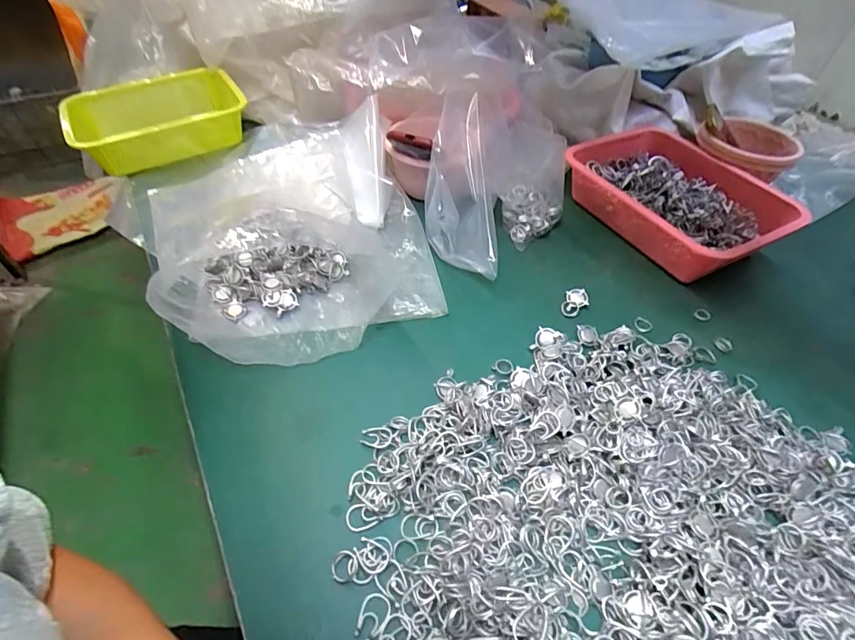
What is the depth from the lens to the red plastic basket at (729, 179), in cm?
70.6
